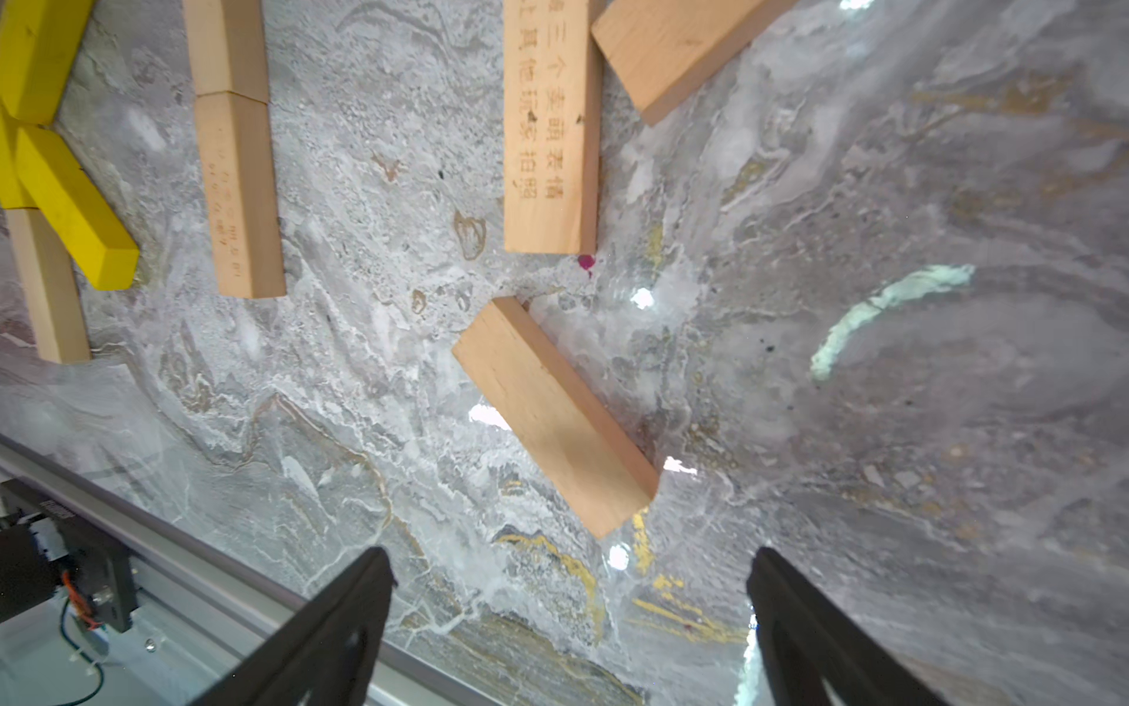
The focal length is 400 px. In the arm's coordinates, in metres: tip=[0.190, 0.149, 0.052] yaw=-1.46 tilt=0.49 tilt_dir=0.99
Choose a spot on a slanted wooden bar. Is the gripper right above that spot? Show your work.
Slanted wooden bar: at (552, 415)
Where the gripper would land: (602, 508)
Offset right in the picture: about -0.016 m
Offset up in the picture: about 0.026 m
Picture right, in the arm's axes = (cos(yaw), sin(yaw)) = (cos(-1.46), sin(-1.46)) = (0.111, -0.994)
Picture up, in the arm's axes = (-sin(yaw), cos(yaw)) = (0.994, 0.111)
Move = offset right * picture right + offset up * picture up = -0.016 * (0.111, -0.994) + 0.026 * (0.994, 0.111) = (0.024, 0.019) m
Goal = tip + move = (0.190, 0.149) + (0.024, 0.019) = (0.214, 0.168) m
Length of the move = sqrt(0.024^2 + 0.019^2) = 0.031 m
Lined up (within 0.02 m)? 0.031 >= 0.02, so no
